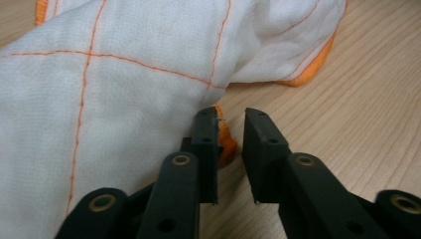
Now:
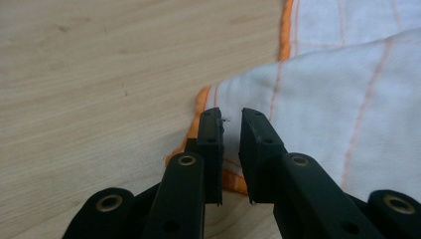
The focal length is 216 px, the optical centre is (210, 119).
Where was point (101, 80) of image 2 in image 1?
out of view
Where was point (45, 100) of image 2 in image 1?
out of view
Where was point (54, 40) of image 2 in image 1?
out of view
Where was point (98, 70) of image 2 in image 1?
out of view
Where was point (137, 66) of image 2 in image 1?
out of view
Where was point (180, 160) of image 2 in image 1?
on the gripper
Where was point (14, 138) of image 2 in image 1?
out of view
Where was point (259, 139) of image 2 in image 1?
on the gripper
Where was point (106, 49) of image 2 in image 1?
out of view
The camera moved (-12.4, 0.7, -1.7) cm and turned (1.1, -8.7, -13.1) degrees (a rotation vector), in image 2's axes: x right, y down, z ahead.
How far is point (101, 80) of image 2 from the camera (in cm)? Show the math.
Match in image 1: out of view, so can't triangulate
Estimated depth ≈ 15.1 cm
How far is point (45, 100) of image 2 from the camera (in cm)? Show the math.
Match in image 1: out of view, so can't triangulate
Estimated depth ≈ 14.3 cm
